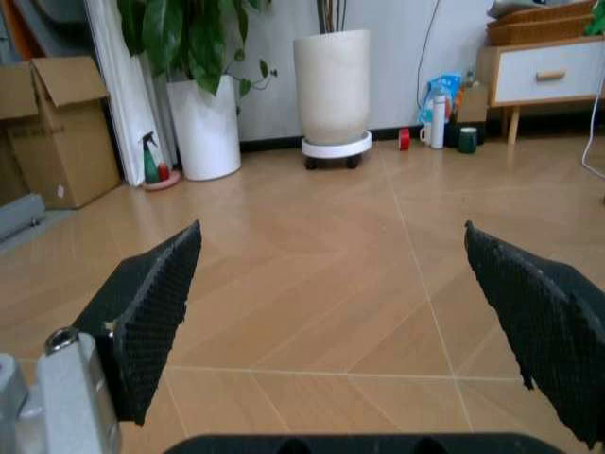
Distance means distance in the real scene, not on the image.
> Distance, the spot at pixel x=371, y=364 to the spot at pixel x=120, y=95?
173 cm
> What's the 3D distance the spot at pixel x=43, y=55 to the spot at pixel x=368, y=321?
225 cm
> please estimate depth for the spot at pixel x=44, y=218
154 cm
